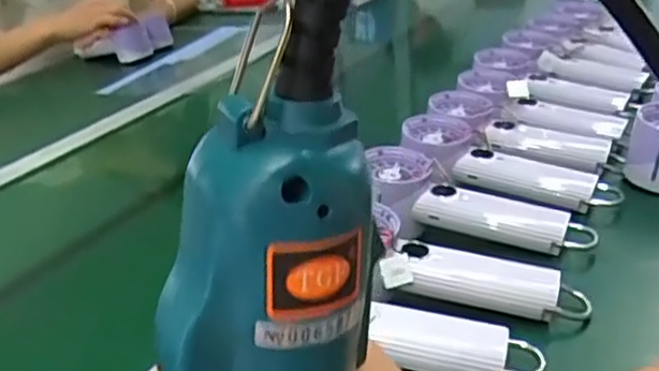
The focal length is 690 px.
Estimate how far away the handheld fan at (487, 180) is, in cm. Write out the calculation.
Edges: (372, 168), (596, 185)
Physical size ~ 18.4 cm
Apparent size = sqrt((596 - 372)**2 + (185 - 168)**2) = 225 px
Depth = focal length * physical size / apparent size = 690 * 18.4 / 225 = 56.4 cm
